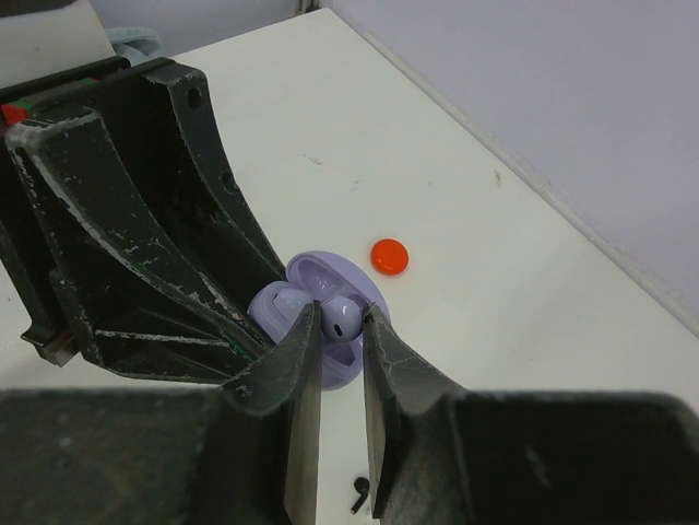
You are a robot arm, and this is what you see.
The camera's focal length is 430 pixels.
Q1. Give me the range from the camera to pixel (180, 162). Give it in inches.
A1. ~6.1 inches

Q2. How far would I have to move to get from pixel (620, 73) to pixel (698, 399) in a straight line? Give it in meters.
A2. ~0.439 meters

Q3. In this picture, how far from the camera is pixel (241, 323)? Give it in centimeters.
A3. ~15.0 centimeters

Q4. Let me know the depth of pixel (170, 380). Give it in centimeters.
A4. ~16.9 centimeters

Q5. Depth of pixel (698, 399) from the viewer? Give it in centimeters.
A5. ~56.6 centimeters

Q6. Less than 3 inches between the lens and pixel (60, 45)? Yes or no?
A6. no

